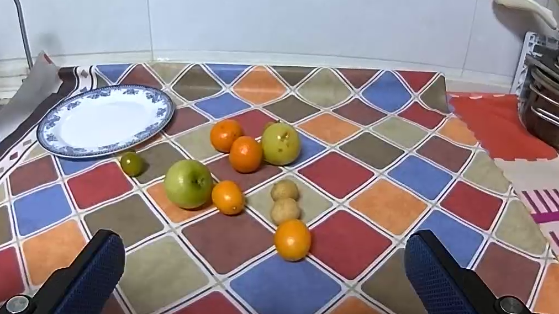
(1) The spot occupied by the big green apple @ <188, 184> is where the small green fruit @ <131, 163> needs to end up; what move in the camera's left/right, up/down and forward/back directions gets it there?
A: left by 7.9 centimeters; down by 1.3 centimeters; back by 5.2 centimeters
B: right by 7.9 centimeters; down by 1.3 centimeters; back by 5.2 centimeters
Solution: B
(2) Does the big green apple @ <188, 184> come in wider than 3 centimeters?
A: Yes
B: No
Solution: A
